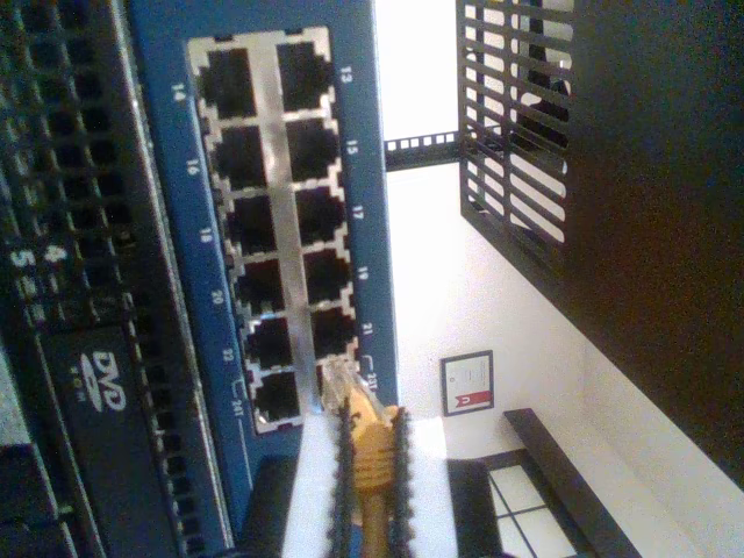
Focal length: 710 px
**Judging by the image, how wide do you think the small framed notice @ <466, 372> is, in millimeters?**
305 mm

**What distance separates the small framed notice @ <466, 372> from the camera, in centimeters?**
399.2 cm

